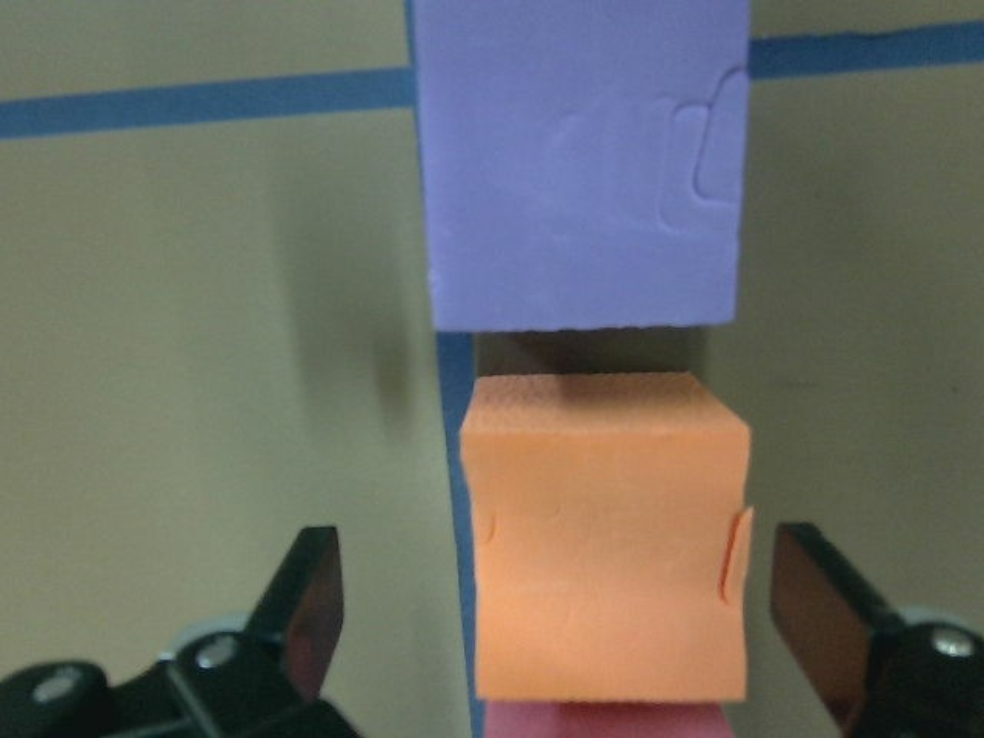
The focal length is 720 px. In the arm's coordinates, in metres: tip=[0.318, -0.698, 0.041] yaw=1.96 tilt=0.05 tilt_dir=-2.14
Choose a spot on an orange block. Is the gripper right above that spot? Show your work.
Orange block: pixel (612, 521)
Going straight down, the gripper lands at: (556, 541)
Error right in the image ≈ 0.012 m
Error up in the image ≈ 0.007 m
Image right, in the arm's axes = (cos(yaw), sin(yaw)) = (cos(1.96), sin(1.96)) = (-0.379, 0.925)
Image up, in the arm's axes = (-sin(yaw), cos(yaw)) = (-0.925, -0.379)
Move = error right × image right + error up × image up = 0.012 × (-0.379, 0.925) + 0.007 × (-0.925, -0.379) = (-0.011, 0.008) m
Goal = tip + move = (0.318, -0.698) + (-0.011, 0.008) = (0.307, -0.690) m
Length of the move = √((-0.011)² + 0.008²) = 0.014 m
Lined up (within 0.02 m)? 0.014 < 0.02, so yes
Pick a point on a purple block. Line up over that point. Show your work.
Purple block: pixel (581, 122)
Going straight down, the gripper lands at: (556, 541)
Error right in the image ≈ 0.005 m
Error up in the image ≈ 0.086 m
Image right, in the arm's axes = (cos(yaw), sin(yaw)) = (cos(1.96), sin(1.96)) = (-0.379, 0.925)
Image up, in the arm's axes = (-sin(yaw), cos(yaw)) = (-0.925, -0.379)
Move = error right × image right + error up × image up = 0.005 × (-0.379, 0.925) + 0.086 × (-0.925, -0.379) = (-0.081, -0.028) m
Goal = tip + move = (0.318, -0.698) + (-0.081, -0.028) = (0.237, -0.726) m
Length of the move = √((-0.081)² + (-0.028)²) = 0.086 m
Already lined up (within 0.02 m)? 0.086 ≥ 0.02, so no
